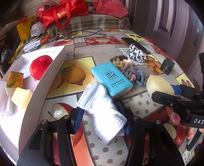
est. distance the white folded cloth at (x=102, y=110) to the teal tissue pack at (x=112, y=79): 0.06 m
camera depth of the teal tissue pack at (x=112, y=79): 0.13 m
the surface at (x=150, y=52) / the surface at (x=99, y=48) distance: 0.24 m
the white folded cloth at (x=102, y=110) depth estimate: 0.09 m
the surface at (x=99, y=48) depth from viewpoint: 0.26 m
the surface at (x=100, y=146) → the surface at (x=44, y=101) length: 0.13 m
depth at the surface at (x=139, y=89): 0.15 m
camera depth of the surface at (x=100, y=146): 0.09 m
